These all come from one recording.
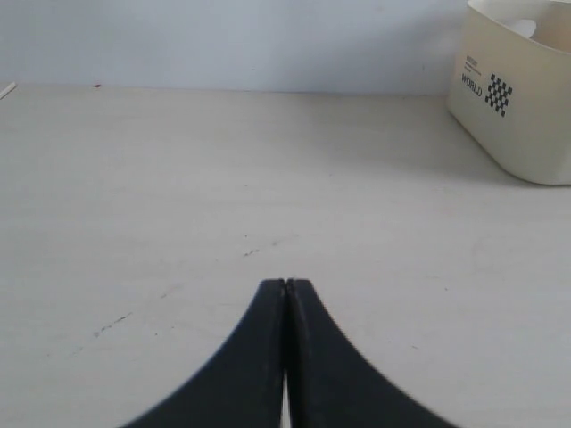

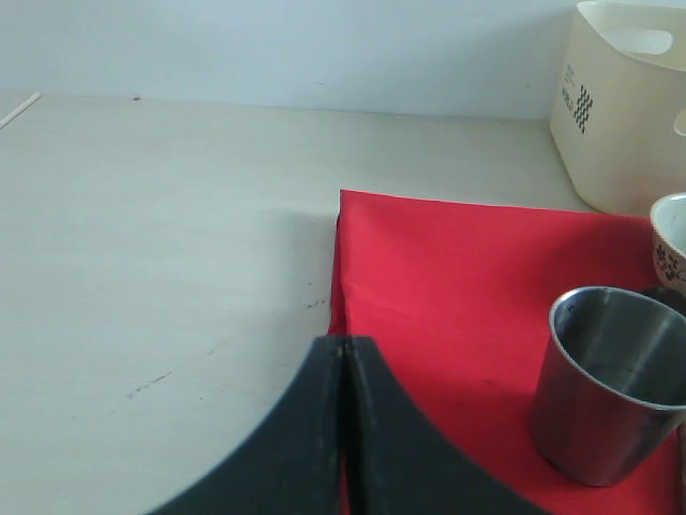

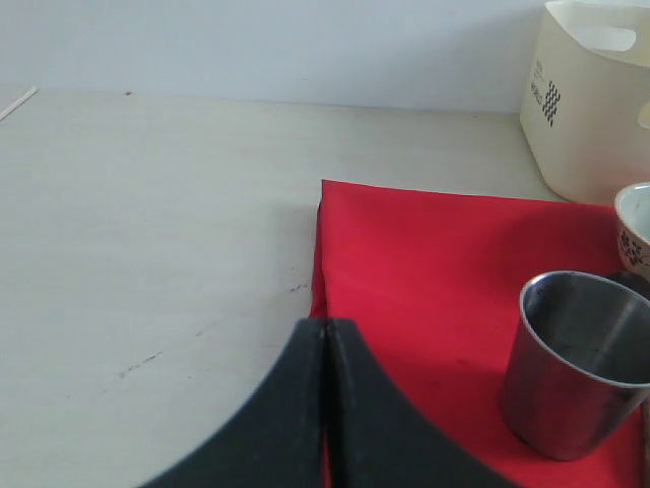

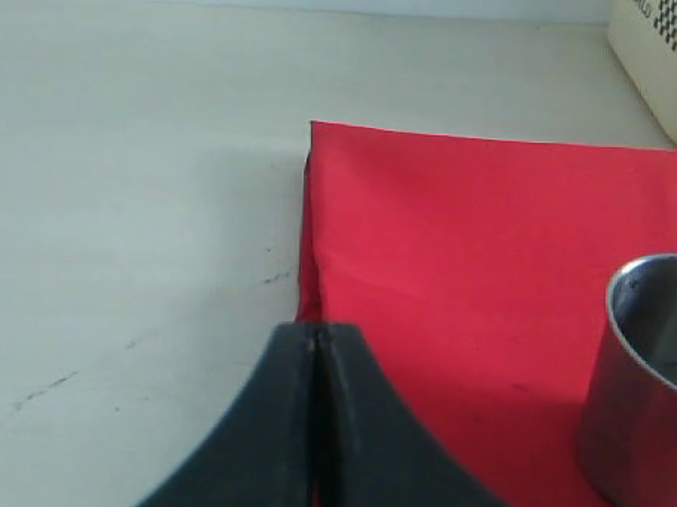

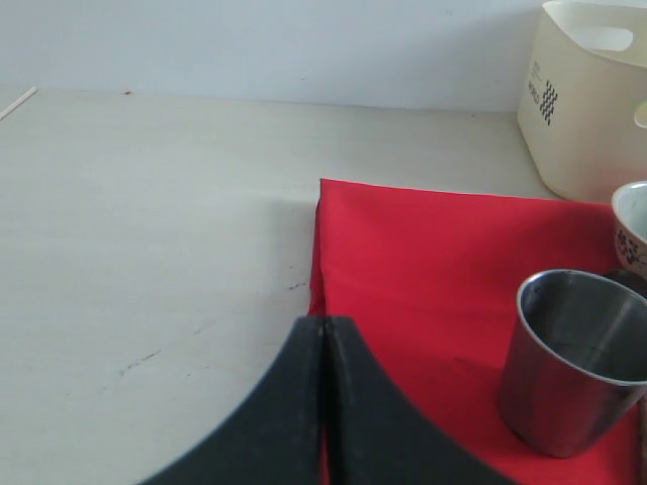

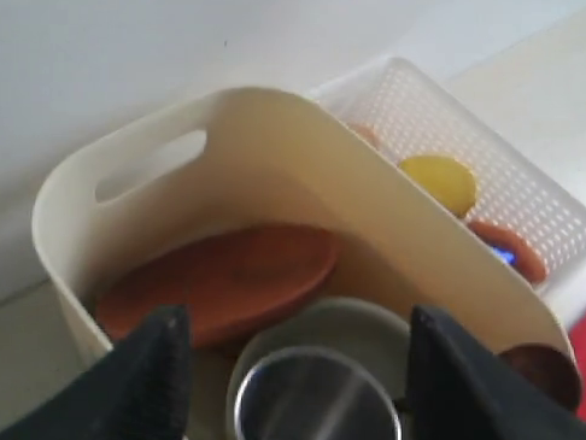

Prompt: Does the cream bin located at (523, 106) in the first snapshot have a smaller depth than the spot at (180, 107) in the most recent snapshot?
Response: no

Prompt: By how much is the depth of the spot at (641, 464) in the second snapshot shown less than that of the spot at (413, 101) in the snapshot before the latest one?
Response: 38.0 centimetres

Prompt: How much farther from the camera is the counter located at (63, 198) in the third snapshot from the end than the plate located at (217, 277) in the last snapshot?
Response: 5.8 centimetres

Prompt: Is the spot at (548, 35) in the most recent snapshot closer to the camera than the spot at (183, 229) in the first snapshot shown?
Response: no

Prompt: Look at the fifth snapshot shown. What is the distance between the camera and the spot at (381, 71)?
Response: 63.2 centimetres

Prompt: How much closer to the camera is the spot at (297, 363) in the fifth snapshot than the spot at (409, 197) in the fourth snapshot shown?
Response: 32.6 centimetres

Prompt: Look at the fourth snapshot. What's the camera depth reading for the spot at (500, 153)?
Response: 44.1 centimetres

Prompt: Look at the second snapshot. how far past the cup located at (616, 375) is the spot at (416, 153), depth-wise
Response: 27.9 centimetres

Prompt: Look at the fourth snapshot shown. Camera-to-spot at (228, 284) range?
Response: 37.7 centimetres

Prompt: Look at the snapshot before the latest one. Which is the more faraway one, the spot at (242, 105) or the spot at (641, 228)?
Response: the spot at (242, 105)

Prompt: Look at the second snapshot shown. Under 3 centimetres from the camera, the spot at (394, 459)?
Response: no

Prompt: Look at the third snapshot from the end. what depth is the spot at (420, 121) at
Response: 51.5 centimetres

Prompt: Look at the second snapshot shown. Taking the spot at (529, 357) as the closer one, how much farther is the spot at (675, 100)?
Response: 7.9 centimetres

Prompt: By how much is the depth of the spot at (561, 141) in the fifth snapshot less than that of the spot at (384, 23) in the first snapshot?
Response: 12.7 centimetres

